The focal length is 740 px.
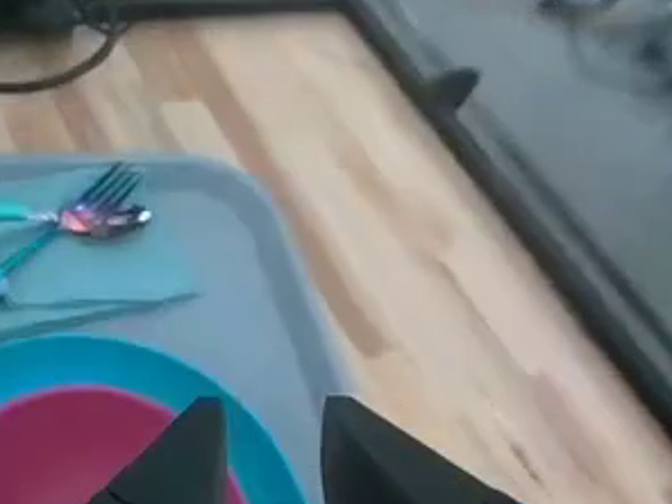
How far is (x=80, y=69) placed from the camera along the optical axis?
0.599 metres

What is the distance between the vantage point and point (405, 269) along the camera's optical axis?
620 mm

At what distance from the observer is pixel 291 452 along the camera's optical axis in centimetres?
46.4

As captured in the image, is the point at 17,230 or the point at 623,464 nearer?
the point at 17,230

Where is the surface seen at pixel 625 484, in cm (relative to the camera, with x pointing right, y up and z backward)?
(21.1, -17.4, -58.2)

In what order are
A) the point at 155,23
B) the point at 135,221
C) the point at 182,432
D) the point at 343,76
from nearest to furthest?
the point at 182,432 → the point at 135,221 → the point at 155,23 → the point at 343,76

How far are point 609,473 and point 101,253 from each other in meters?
0.408

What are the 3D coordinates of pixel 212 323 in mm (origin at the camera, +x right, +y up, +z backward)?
(-85, -49, -497)

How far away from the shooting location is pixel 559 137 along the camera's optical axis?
8.874ft

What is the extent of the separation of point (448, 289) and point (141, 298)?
26.6 cm

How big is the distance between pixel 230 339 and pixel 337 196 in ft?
0.627

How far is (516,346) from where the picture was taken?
24.49 inches

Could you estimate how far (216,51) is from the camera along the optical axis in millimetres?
692

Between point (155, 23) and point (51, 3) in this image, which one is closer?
point (51, 3)

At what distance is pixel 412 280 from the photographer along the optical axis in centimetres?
61.6

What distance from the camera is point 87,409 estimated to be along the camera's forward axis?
1.119 feet

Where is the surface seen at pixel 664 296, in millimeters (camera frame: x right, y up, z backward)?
(953, -137, -2381)

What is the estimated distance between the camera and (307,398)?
49.5 centimetres

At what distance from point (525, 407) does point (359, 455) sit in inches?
20.70

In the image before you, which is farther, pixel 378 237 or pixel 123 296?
pixel 378 237

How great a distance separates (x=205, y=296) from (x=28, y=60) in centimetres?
25.7

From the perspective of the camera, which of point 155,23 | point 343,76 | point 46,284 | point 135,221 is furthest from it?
point 343,76

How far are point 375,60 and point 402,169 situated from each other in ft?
0.502
